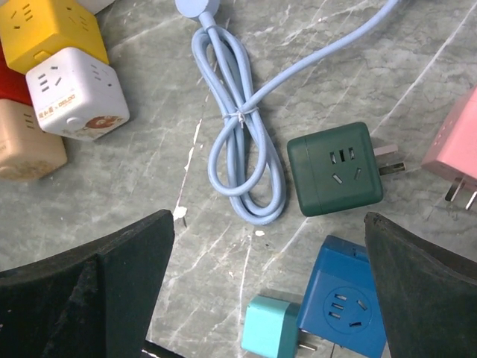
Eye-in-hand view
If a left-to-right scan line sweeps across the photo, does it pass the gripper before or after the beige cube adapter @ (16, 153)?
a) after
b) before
a
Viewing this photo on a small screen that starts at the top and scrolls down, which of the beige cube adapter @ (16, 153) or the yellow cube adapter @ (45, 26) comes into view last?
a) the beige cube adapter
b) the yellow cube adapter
a
